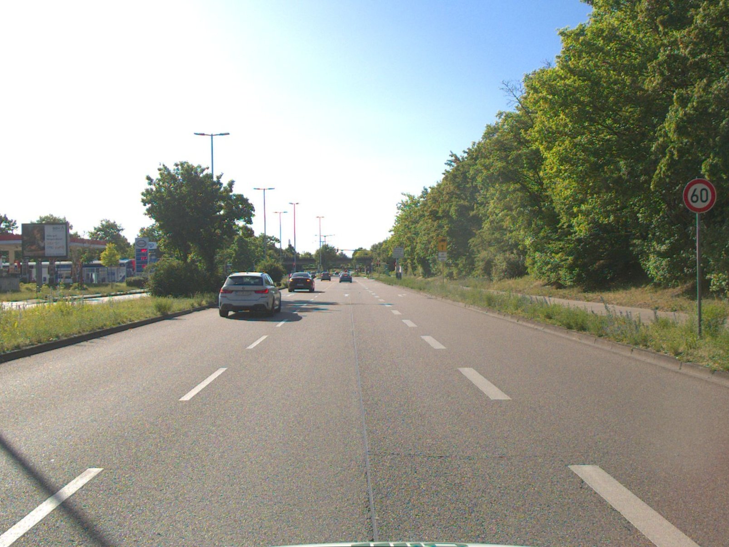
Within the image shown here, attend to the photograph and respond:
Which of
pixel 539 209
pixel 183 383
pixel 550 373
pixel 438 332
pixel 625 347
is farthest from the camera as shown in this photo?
pixel 539 209

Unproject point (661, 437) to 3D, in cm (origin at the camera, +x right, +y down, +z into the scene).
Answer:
(278, 146, 688)

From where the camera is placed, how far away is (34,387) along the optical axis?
965 cm

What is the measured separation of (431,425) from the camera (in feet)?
24.5

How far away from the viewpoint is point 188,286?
1406 inches

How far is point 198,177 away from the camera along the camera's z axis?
120 feet

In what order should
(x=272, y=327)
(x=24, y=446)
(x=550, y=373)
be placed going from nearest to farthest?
(x=24, y=446) < (x=550, y=373) < (x=272, y=327)

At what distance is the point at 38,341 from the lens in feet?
46.7

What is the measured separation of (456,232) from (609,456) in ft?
194

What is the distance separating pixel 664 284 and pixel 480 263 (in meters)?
31.7

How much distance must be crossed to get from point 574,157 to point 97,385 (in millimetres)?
15671

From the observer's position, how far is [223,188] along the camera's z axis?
125ft

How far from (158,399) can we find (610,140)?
20234 mm

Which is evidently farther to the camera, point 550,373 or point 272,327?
point 272,327

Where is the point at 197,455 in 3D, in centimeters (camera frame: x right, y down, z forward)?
(-143, 148, 633)

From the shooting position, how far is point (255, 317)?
24860 millimetres

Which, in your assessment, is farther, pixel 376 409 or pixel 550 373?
pixel 550 373

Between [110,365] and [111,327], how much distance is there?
21.3 ft

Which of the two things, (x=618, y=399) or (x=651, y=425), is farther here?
(x=618, y=399)

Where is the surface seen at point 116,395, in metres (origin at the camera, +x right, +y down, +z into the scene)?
(-3.09, 1.45, 9.20)

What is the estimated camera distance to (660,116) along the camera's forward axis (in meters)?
19.4

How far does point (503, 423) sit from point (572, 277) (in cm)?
2678

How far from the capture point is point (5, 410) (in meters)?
8.19
